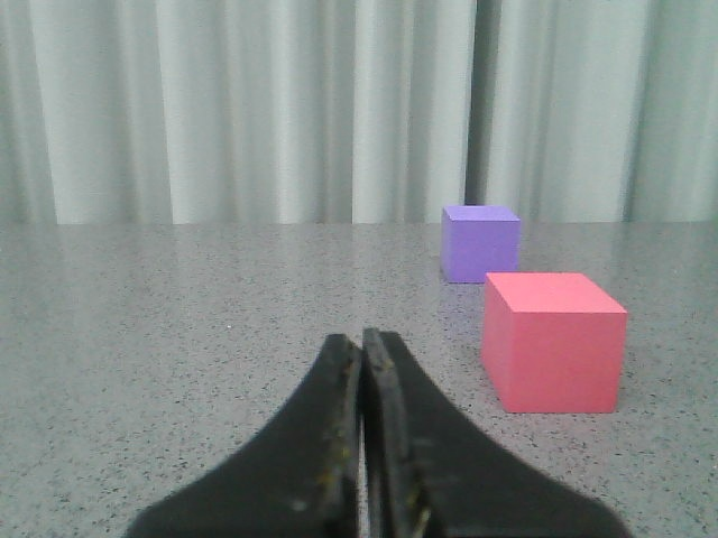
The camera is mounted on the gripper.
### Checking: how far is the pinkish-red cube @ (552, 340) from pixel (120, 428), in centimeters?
A string stretched from the pinkish-red cube @ (552, 340) to pixel (120, 428) would measure 22.9 centimetres.

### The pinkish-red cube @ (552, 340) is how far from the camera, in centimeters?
The pinkish-red cube @ (552, 340) is at a depth of 29.0 centimetres.

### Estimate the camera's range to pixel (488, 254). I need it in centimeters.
From the viewpoint of this photo, pixel (488, 254) is 48.9 centimetres away.

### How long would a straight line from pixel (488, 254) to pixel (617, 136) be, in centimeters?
Measured point to point, pixel (488, 254) and pixel (617, 136) are 33.4 centimetres apart.

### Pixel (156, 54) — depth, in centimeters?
Pixel (156, 54) has a depth from the camera of 67.5 centimetres.

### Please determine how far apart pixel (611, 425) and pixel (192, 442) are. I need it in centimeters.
The 3D distance between pixel (611, 425) and pixel (192, 442) comes to 21.7 centimetres.

